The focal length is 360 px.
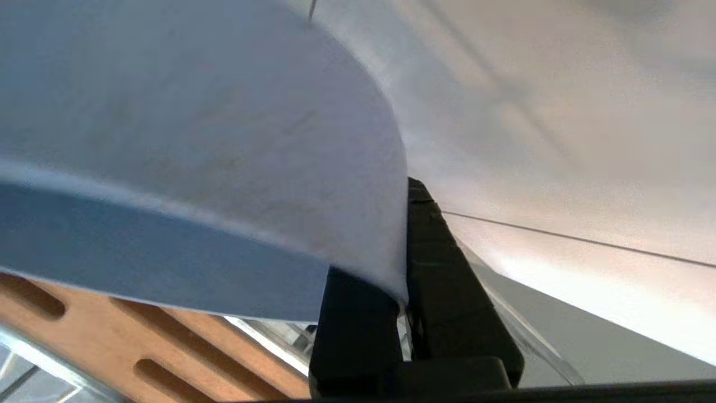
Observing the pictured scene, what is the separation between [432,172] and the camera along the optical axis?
0.435 meters

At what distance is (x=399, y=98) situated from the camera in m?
0.335

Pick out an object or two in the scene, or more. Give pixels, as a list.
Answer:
- light-blue plate (196,140)
